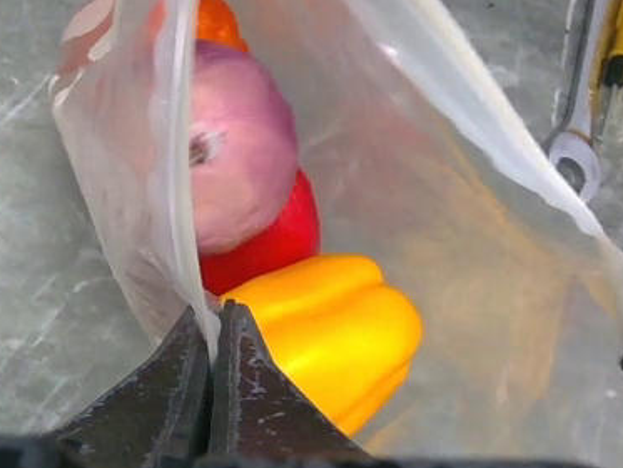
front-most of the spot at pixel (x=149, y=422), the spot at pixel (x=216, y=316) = the spot at pixel (x=149, y=422)
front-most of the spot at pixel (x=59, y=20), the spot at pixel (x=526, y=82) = the spot at pixel (x=59, y=20)
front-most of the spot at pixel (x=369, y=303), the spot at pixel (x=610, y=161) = the spot at pixel (x=369, y=303)
